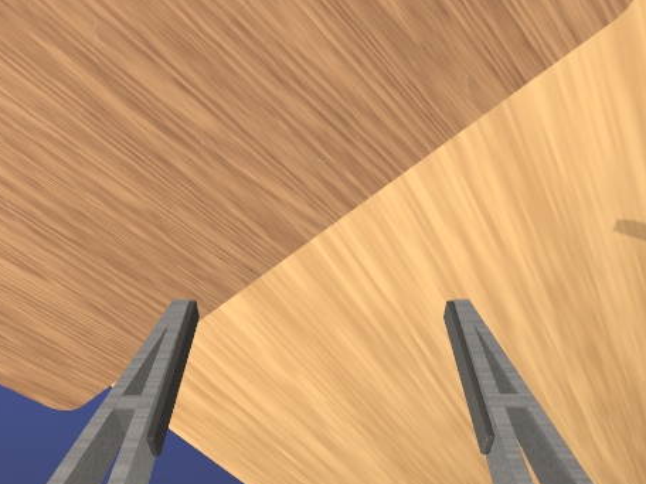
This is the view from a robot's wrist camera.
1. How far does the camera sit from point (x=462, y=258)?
It's 9.2 inches away.
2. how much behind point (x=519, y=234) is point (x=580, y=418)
Estimated 3.6 inches.
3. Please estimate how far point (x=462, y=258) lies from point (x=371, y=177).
Close to 2.5 inches.
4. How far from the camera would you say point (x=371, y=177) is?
I'd estimate 8.1 inches.
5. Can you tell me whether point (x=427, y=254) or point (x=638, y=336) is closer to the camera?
Point (x=427, y=254), I think.
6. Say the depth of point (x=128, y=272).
Estimated at 9.3 inches.
